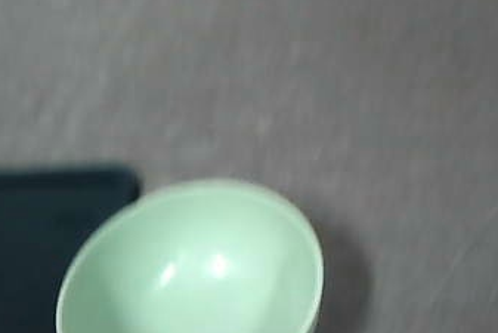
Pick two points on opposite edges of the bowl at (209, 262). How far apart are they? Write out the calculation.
Actual size ≈ 13.5 cm
Edge pixels: (57, 312), (322, 276)
Size in pixels = sqrt((322 - 57)^2 + (312 - 276)^2) = 267 px
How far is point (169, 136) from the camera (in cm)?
49.7
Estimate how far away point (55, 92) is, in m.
0.572
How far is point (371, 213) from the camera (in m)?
0.406
